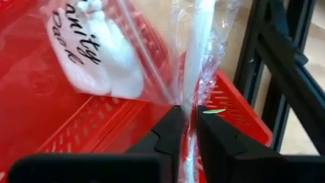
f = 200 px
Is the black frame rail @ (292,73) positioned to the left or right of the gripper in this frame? Right.
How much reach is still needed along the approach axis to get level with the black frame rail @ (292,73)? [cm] 5.5 centimetres.
